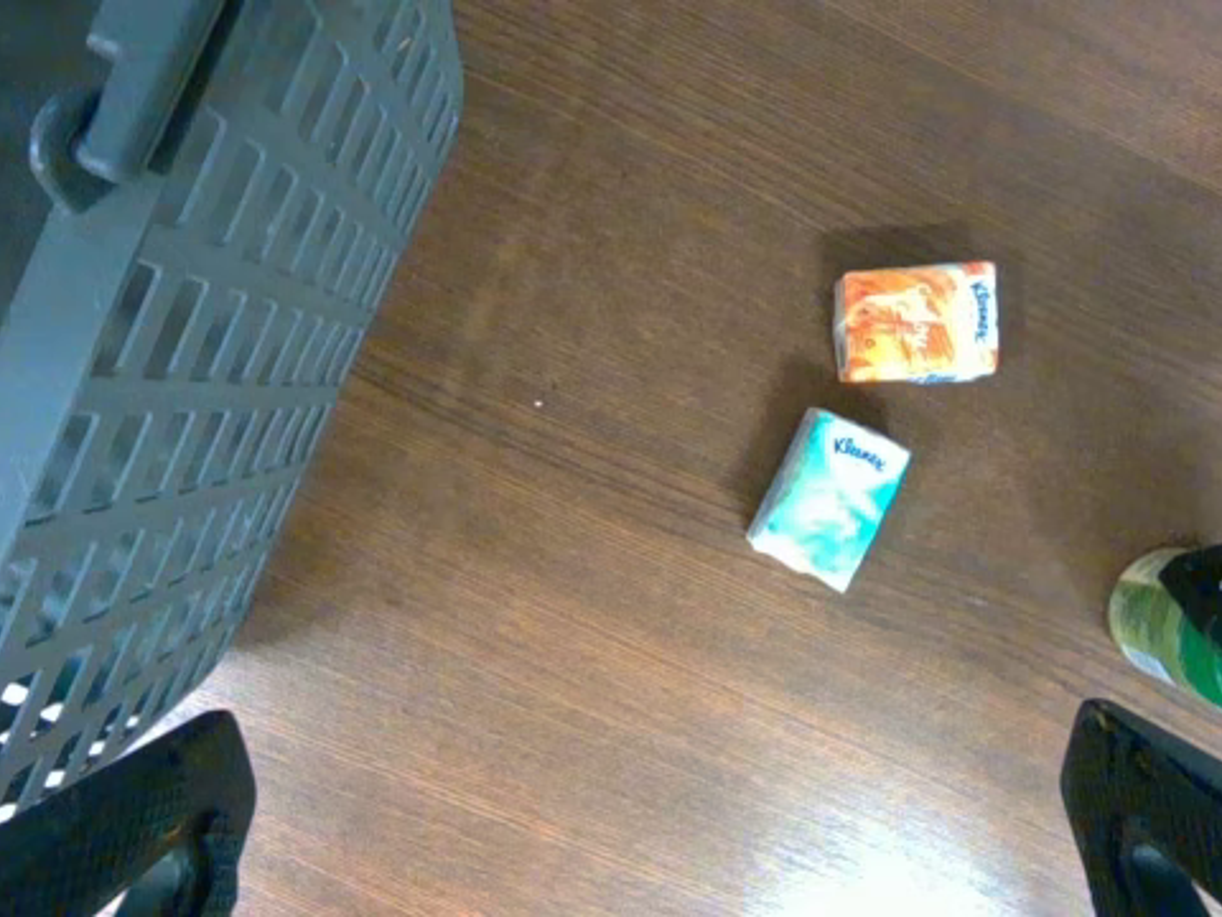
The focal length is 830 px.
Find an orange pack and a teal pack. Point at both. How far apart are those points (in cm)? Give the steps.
Orange pack: at (920, 329), depth: about 39.6 cm
Teal pack: at (833, 487), depth: about 39.2 cm
Offset across the image: about 8.7 cm
Depth offset = 39.6 - 39.2 = 0.4 cm
Total distance = sqrt(offset across the image^2 + depth offset^2) = sqrt(8.7^2 + 0.4^2) = 8.7 cm
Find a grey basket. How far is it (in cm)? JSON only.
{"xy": [77, 469], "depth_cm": 19.5}
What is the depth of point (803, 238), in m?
0.420
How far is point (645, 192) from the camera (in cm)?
41.7
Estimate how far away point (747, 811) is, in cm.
42.8
